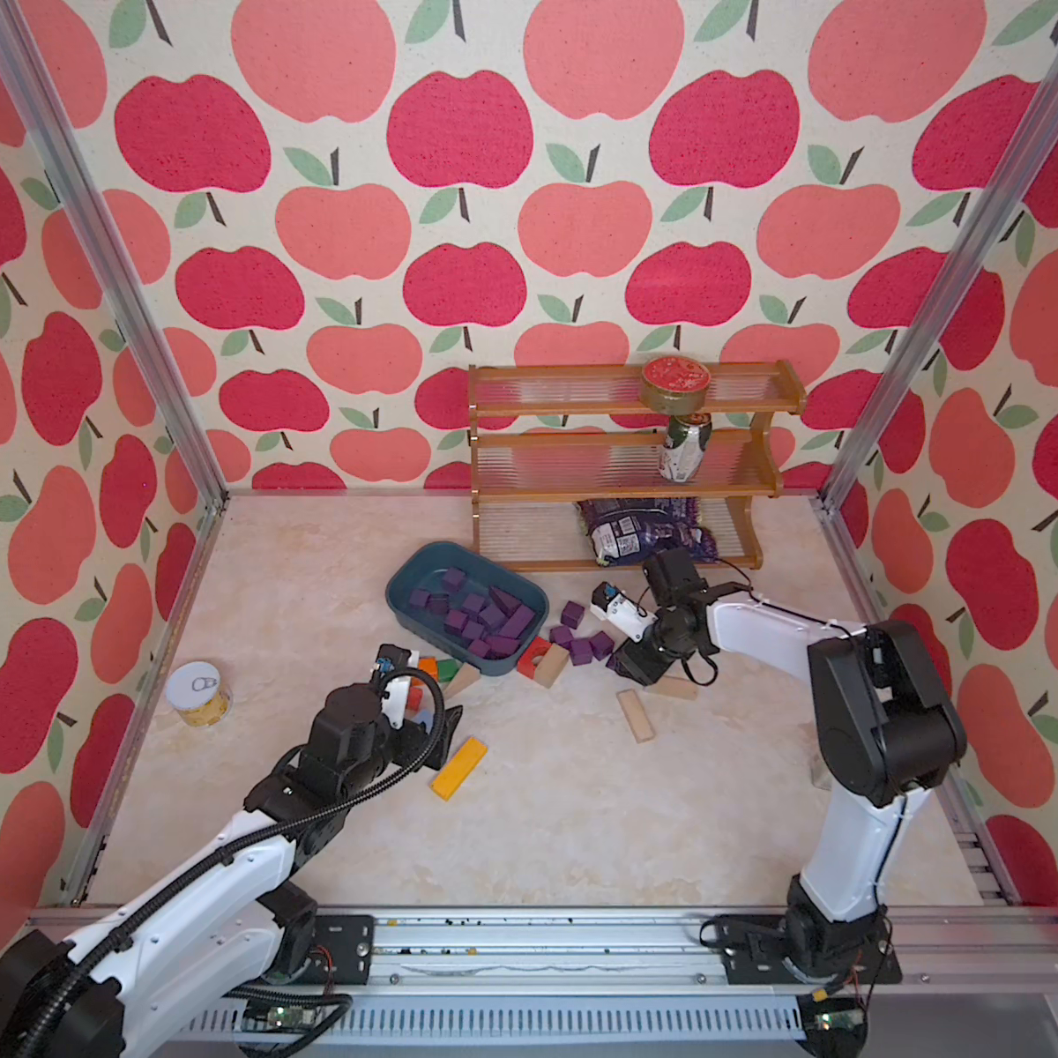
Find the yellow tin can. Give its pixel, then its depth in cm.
(195, 689), 91.0 cm
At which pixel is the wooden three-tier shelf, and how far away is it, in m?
(572, 465), 1.216 m
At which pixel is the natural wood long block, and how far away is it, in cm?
(629, 703), 94.9 cm
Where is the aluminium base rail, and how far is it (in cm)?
(404, 979), 75.0 cm
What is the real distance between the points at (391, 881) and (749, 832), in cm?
46.6
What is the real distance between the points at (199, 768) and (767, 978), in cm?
76.6
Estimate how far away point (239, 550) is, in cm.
115.5
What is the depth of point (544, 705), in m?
0.962
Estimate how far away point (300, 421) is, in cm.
115.0
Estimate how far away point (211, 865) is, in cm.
53.0
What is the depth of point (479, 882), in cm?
80.3
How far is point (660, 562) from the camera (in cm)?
83.4
